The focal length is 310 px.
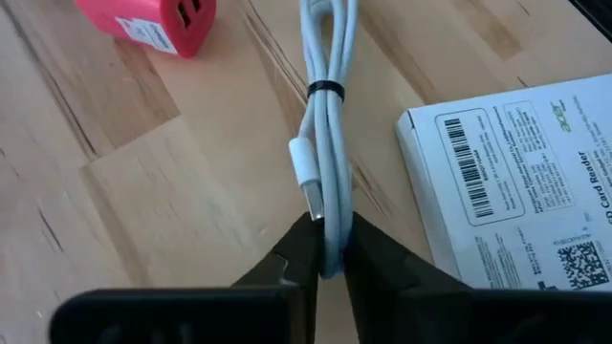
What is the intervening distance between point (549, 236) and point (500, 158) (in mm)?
30

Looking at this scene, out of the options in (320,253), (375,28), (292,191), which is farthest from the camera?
(375,28)

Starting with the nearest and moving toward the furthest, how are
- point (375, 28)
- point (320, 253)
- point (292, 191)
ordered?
point (320, 253), point (292, 191), point (375, 28)

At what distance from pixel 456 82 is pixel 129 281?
15.3cm

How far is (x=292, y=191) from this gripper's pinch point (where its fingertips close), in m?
0.023

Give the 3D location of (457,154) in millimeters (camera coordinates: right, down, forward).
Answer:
(52, -7, 107)

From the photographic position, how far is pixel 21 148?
0.121m

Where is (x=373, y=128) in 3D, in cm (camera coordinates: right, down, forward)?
(2.7, -1.9, 12.8)

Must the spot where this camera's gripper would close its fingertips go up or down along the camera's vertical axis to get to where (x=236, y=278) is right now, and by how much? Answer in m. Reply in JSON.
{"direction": "down", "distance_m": 0.018}

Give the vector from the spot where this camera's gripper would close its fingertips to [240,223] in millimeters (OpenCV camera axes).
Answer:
(-36, -1, 7)

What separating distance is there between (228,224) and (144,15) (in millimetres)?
81

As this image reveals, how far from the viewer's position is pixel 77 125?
125mm

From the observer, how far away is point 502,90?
0.134 metres

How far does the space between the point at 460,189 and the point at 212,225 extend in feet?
0.292

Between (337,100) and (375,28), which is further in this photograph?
(375,28)

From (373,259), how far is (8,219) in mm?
134

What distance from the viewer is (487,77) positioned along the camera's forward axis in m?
0.136

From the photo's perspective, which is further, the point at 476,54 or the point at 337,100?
the point at 476,54

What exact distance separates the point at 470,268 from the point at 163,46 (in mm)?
140

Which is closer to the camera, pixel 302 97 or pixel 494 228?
pixel 494 228

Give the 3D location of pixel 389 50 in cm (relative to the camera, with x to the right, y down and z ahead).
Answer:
(3.7, -5.6, 13.8)

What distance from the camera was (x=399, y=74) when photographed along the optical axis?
0.135 metres

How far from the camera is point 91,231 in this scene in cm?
11.4

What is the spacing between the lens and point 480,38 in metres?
0.141

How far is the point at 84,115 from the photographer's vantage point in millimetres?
126

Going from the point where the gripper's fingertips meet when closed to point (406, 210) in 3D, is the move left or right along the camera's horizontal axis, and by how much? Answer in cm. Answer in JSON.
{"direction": "right", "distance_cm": 2.8}

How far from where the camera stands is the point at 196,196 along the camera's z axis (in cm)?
11.9
